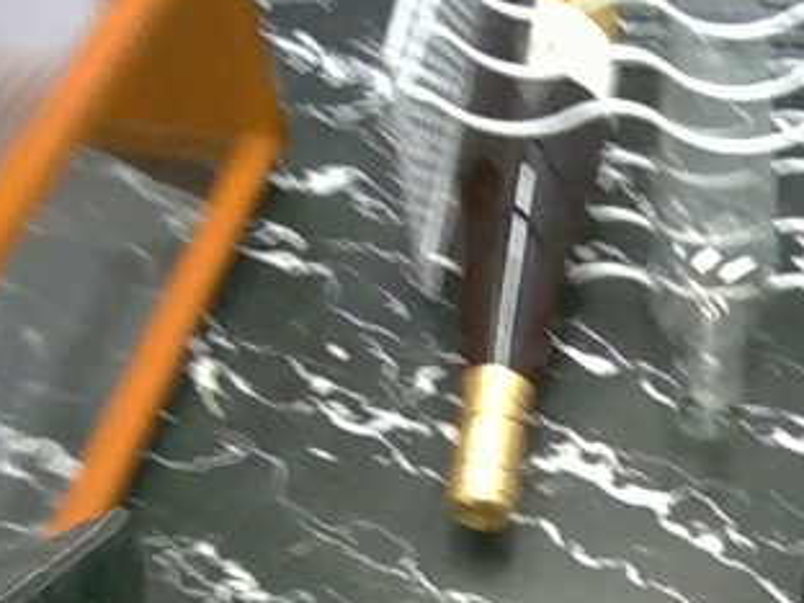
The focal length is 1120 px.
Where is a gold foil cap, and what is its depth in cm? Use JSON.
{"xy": [498, 392], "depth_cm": 46.4}
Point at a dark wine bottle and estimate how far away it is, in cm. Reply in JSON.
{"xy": [529, 176], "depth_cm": 51.2}
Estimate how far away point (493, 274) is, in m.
0.494
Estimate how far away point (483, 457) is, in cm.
45.0
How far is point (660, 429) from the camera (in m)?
0.507
